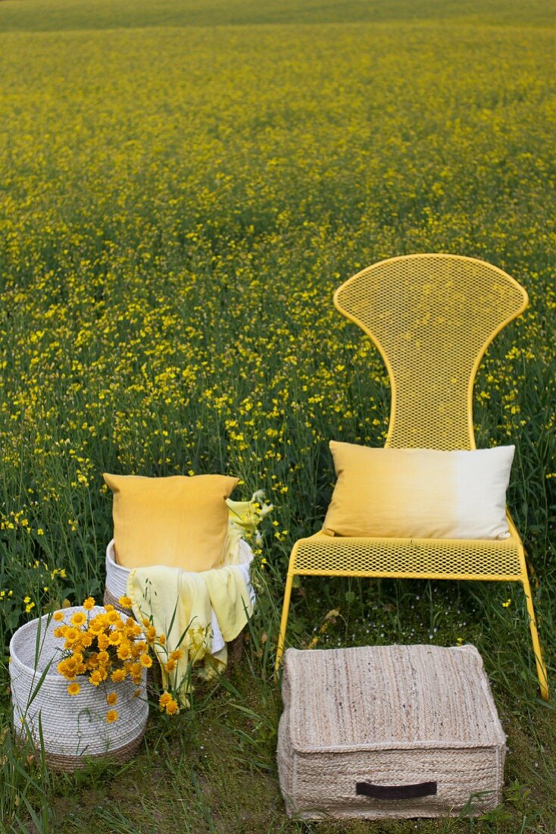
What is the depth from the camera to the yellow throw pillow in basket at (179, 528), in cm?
272.3
